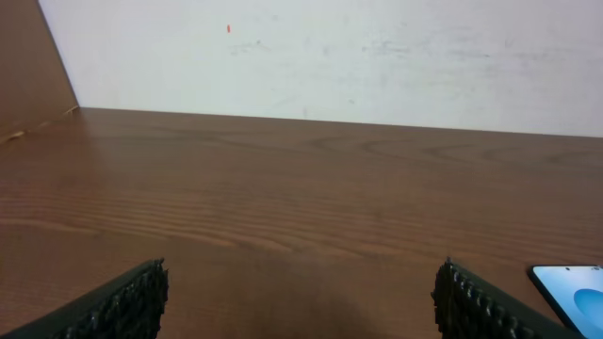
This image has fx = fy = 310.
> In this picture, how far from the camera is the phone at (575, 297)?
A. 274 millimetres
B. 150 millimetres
A
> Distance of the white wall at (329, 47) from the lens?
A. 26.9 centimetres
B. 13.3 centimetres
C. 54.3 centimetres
C
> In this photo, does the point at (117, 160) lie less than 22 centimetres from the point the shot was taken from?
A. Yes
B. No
B
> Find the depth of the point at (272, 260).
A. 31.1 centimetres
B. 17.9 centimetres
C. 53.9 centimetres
A
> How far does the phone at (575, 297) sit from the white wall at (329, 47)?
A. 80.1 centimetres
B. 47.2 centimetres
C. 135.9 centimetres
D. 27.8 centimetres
B
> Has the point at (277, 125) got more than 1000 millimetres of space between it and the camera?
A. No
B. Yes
A
